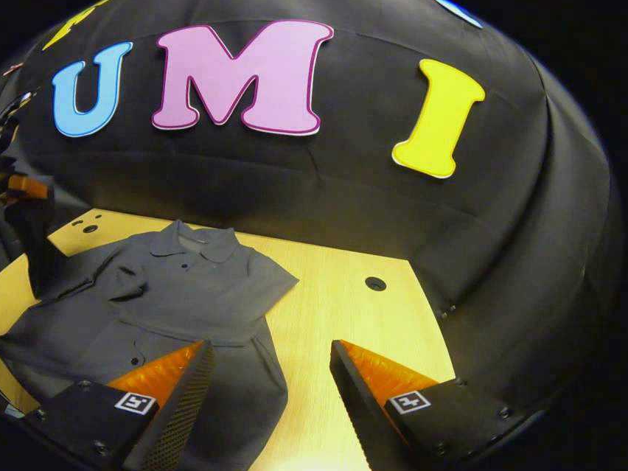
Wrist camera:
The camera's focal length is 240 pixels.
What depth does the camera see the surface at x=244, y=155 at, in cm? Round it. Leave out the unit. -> 46
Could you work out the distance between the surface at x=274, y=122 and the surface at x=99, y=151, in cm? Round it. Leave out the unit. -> 50
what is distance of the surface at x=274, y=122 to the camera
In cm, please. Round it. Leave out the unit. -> 41
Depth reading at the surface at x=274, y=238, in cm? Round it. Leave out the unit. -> 66
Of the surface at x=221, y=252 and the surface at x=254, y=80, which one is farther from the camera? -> surface at x=221, y=252
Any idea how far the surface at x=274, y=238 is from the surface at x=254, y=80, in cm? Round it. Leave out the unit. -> 46
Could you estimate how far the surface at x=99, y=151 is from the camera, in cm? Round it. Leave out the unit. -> 40
